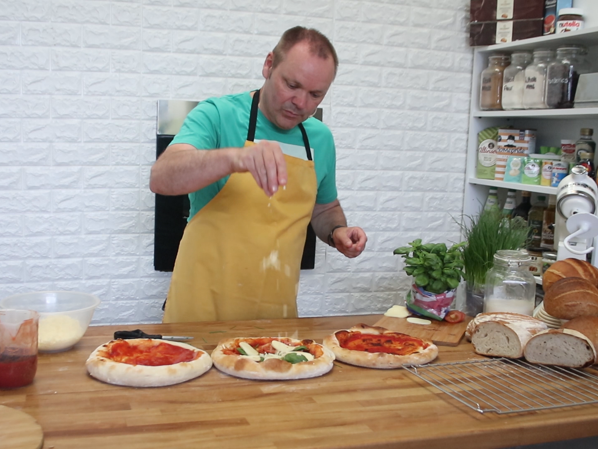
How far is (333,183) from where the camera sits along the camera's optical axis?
250 cm

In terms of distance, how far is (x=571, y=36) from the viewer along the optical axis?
2.96 m

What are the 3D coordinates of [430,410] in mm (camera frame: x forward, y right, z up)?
(1373, 280, -397)

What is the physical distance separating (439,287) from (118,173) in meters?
1.68

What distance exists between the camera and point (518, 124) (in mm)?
3607

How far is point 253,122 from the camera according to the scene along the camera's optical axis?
219 cm

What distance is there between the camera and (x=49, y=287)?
2.97 meters

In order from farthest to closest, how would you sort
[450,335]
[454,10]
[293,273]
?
[454,10] > [293,273] > [450,335]

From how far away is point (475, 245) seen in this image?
2.37 meters

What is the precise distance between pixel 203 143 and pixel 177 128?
3.23ft

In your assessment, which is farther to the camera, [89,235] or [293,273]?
[89,235]

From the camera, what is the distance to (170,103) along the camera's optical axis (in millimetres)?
2986

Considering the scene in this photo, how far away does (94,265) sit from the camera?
119 inches

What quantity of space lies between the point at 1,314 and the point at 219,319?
2.93 feet

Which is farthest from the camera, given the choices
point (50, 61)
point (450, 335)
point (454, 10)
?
point (454, 10)

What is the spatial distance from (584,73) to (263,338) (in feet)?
6.99

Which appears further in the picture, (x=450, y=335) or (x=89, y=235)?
(x=89, y=235)

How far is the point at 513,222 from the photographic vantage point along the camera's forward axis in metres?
2.49

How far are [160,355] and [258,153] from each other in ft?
1.85

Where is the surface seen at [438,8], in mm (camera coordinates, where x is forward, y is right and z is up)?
(3510, 757, 1173)

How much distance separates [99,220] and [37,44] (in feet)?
2.76

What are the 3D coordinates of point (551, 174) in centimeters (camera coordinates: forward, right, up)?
(308, 119, 23)

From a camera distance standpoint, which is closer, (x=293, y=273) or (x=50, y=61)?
(x=293, y=273)
